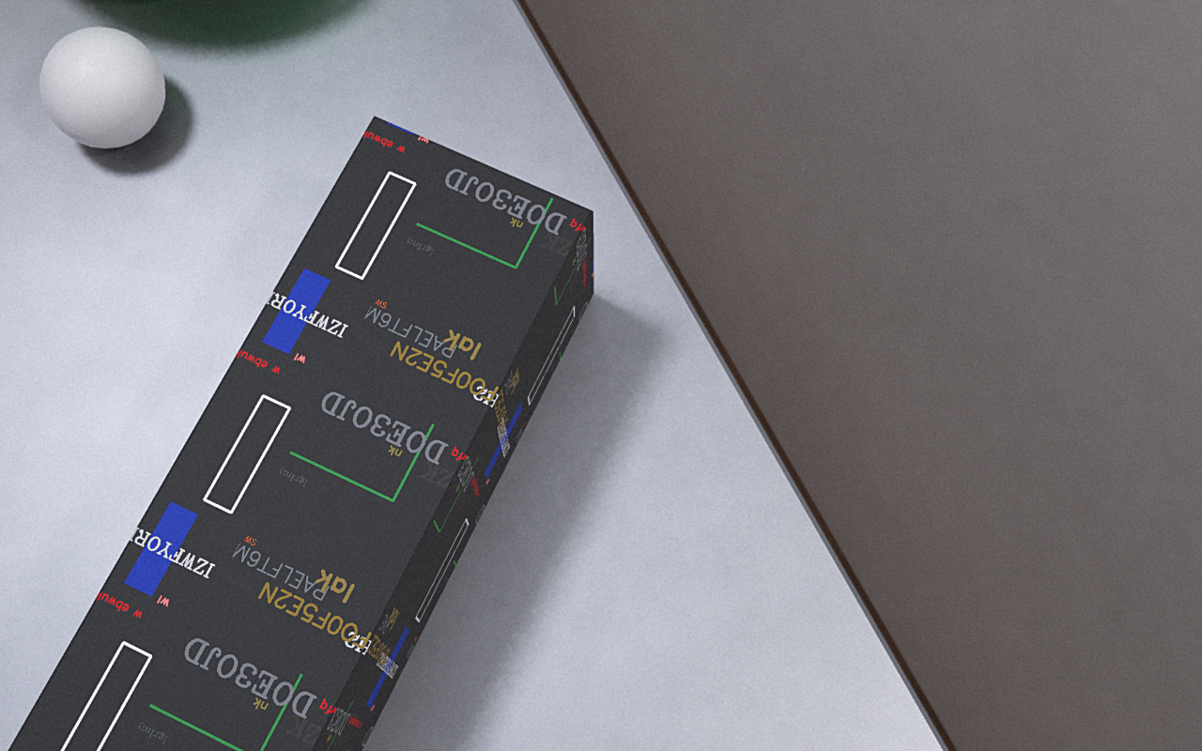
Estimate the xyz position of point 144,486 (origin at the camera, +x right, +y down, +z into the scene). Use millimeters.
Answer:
(-146, 36, 479)

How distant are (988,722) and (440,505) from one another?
942 millimetres

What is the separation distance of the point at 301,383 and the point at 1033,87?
0.418 m

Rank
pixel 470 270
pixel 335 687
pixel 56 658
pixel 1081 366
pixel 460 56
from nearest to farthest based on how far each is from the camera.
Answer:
pixel 335 687, pixel 470 270, pixel 56 658, pixel 460 56, pixel 1081 366

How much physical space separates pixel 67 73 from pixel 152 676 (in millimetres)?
204

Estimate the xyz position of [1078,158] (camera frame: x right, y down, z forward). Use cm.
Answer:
(21.8, -9.9, 68.4)

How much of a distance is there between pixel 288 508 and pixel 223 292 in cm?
11.9

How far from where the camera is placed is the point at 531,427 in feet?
1.591

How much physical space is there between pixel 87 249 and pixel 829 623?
0.274 metres

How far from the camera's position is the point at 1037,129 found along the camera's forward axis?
2.321 feet

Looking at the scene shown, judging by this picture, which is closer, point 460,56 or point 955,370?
point 460,56

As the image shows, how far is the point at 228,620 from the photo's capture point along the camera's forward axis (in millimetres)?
398

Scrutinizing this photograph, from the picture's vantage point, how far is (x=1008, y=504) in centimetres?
96.8

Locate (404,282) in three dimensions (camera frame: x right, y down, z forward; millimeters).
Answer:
(-56, -27, 427)

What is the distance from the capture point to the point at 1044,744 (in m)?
1.128

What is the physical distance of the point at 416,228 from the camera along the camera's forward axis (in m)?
0.432

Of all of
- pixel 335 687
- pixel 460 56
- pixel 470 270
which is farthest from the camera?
pixel 460 56

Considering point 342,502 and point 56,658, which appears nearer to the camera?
point 342,502

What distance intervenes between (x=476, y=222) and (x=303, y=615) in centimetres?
12.1

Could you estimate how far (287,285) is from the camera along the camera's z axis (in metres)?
0.427

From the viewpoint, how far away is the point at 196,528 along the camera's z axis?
40.5 cm

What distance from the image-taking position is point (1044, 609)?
0.995m
